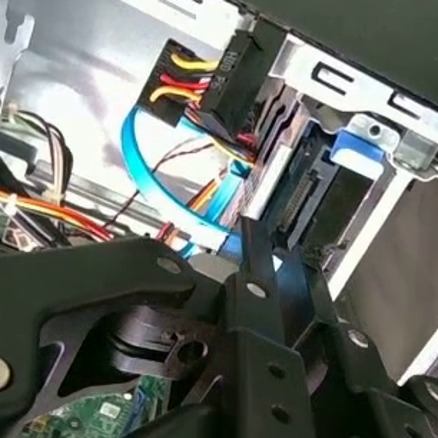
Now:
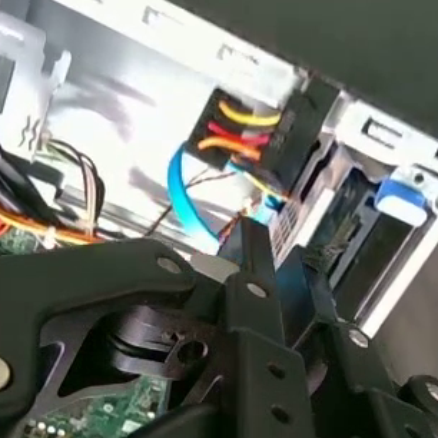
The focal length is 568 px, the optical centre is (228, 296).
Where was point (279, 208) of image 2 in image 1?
[245, 175]
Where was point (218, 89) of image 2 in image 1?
[170, 41]
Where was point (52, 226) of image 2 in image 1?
[14, 194]
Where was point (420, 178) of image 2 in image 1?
[376, 129]
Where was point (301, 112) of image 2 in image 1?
[244, 52]
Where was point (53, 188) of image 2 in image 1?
[25, 163]
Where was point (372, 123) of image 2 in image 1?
[322, 67]
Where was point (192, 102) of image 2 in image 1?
hidden
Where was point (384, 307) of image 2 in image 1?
[344, 270]
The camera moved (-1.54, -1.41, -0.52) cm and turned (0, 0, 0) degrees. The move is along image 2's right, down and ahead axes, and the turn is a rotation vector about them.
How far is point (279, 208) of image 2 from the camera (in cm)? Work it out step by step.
In image 1: (245, 175)
Lens distortion: small
Without the rotation = (245, 175) rotated by (0, 0, 0) degrees = (245, 175)
Parallax in x = 245 - 279 = -34 px
Pixels from centre = 245 - 228 = 17 px
Depth = (focal length * move right - pixels from centre * move ahead) / parallax = (568 * (-1.54) - 17 * (-0.52)) / (-34) = (-874.72 - (-8.84)) / (-34) = -865.88 / (-34) = 25.5 cm
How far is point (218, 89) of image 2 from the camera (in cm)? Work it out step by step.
In image 1: (170, 41)
Lens distortion: small
Without the rotation = (170, 41) rotated by (0, 0, 0) degrees = (170, 41)
Parallax in x = 170 - 218 = -48 px
Pixels from centre = 170 - 228 = -58 px
Depth = (focal length * move right - pixels from centre * move ahead) / parallax = (568 * (-1.54) - (-58) * (-0.52)) / (-48) = (-874.72 - 30.16) / (-48) = -904.88 / (-48) = 18.9 cm
